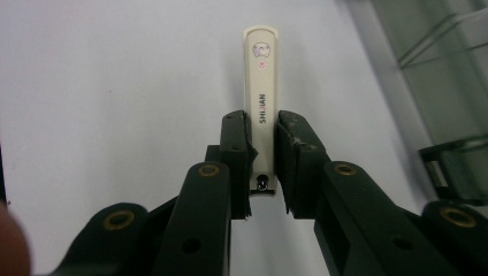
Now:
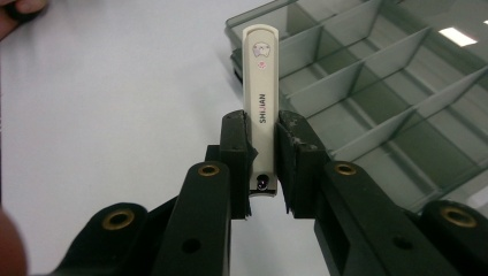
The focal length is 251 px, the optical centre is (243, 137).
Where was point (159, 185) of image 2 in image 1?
[205, 111]
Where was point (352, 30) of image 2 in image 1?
out of view
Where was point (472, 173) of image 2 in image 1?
out of view
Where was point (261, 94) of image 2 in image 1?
moved
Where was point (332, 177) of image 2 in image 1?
on the gripper
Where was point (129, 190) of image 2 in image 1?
[163, 108]
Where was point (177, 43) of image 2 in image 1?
out of view
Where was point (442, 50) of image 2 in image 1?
out of view
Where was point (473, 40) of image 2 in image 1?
out of view
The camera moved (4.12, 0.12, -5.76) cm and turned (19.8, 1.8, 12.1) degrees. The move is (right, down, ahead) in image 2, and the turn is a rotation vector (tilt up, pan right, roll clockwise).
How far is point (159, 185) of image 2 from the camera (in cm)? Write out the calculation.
Same point in image 1: (205, 111)
Lens distortion: small
Corrected for the turn = (205, 111) rotated by (-19.8, -1.8, -12.1) degrees = (200, 208)
Parallax in x = 200 - 159 = 41 px
Pixels from centre = 200 - 243 = -43 px
Depth = (focal length * move right - pixels from centre * move ahead) / parallax = (251 * 4.12 - (-43) * (-5.76)) / 41 = (1034.12 - 247.68) / 41 = 786.44 / 41 = 19.2 cm
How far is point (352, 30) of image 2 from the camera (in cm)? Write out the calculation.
Same point in image 1: out of view, so can't triangulate
Depth by eye: about 22.1 cm
